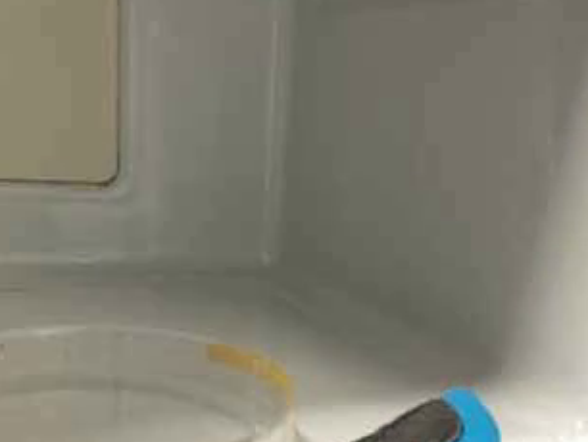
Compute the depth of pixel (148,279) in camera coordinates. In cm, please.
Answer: About 41.3 cm.
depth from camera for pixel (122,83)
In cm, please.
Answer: I'd estimate 40.4 cm.
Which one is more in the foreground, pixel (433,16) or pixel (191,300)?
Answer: Pixel (433,16) is nearer the lens.
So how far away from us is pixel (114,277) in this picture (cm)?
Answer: 41.2 cm.
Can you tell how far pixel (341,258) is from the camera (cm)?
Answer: Depth: 39.4 cm.
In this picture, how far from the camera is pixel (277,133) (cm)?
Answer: Around 42.7 cm.
